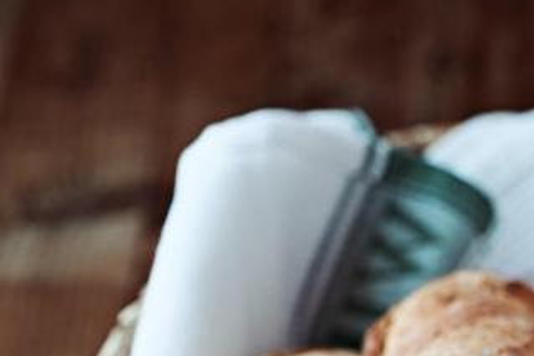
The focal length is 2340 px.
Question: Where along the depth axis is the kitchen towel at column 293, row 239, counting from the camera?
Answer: 109.6 cm

